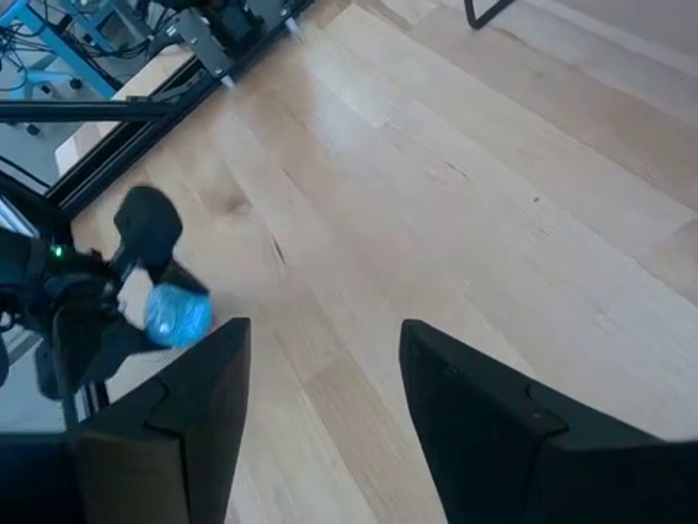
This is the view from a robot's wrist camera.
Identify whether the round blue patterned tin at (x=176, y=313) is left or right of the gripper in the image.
left
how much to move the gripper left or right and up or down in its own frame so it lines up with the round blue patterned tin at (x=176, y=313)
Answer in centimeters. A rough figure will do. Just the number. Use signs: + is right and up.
-10, -13
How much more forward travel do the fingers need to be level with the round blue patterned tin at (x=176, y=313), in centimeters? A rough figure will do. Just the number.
26
